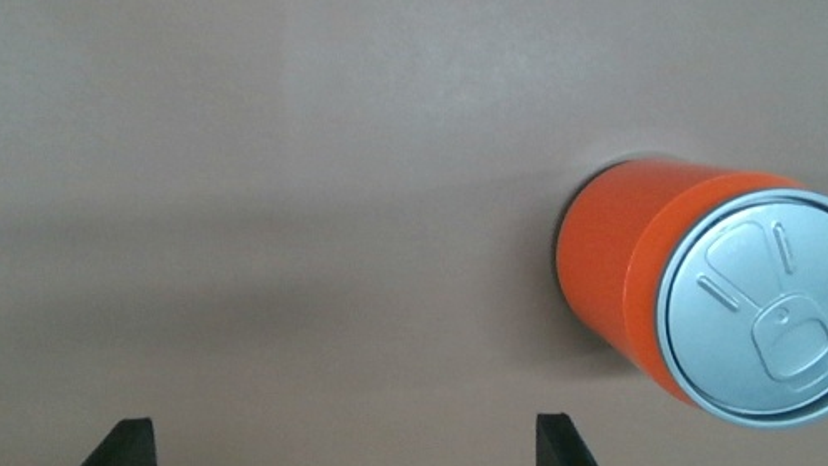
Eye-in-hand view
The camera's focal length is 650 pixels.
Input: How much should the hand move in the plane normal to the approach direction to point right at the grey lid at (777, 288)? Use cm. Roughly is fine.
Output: Right 27 centimeters; down 4 centimeters.
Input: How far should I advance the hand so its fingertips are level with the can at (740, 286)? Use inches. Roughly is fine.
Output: 10 inches.
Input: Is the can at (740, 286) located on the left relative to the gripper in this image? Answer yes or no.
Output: No.
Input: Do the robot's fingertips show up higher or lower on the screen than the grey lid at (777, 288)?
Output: Lower.
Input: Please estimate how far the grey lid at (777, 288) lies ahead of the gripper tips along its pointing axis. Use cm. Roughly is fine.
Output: 26 centimeters.
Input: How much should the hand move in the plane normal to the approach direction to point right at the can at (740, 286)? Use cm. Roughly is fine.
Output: Right 25 centimeters; down 4 centimeters.
